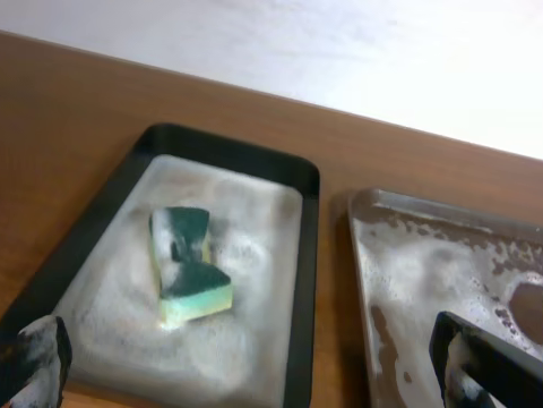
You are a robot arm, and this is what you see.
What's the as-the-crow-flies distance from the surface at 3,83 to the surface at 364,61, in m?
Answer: 0.499 meters
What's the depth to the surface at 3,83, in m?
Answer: 0.458 meters
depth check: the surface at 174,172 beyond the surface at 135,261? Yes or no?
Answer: Yes
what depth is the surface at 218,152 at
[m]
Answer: 0.410 meters
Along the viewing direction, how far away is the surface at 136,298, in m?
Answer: 0.276 meters
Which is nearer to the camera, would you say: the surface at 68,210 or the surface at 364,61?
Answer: The surface at 68,210
